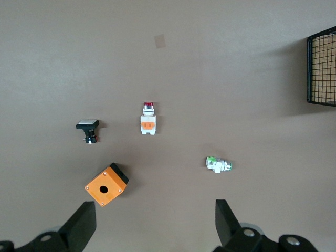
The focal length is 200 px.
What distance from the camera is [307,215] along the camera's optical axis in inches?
22.76

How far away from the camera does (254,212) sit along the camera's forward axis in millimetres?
585

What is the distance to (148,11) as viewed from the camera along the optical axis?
483mm

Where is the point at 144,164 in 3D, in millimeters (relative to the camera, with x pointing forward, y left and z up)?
(571, 70, -100)

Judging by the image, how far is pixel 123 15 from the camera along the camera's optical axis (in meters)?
0.488

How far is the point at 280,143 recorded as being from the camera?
0.537 meters

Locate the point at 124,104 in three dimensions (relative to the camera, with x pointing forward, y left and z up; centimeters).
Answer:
(53.6, 11.8, 6.3)

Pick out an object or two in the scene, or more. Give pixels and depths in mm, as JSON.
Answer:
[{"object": "orange box", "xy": [107, 184], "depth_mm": 518}]

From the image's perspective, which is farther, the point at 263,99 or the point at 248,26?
the point at 263,99

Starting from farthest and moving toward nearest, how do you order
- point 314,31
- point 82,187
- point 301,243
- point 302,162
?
point 82,187
point 302,162
point 314,31
point 301,243

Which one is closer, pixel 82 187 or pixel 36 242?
pixel 36 242

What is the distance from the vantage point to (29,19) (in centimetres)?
50.0

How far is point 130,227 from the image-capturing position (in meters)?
0.619

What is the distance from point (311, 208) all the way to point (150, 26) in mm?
660

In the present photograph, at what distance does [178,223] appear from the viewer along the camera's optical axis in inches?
23.89

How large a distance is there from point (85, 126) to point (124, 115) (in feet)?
0.341

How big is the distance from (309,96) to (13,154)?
82.0 cm

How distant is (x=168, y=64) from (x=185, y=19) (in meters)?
0.110
